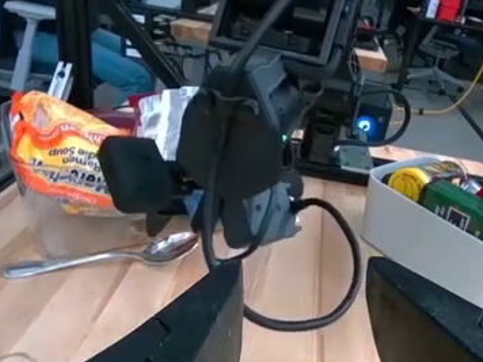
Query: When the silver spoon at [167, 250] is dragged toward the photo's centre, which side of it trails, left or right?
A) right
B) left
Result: B
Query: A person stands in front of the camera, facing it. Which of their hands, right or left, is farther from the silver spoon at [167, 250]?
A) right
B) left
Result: B
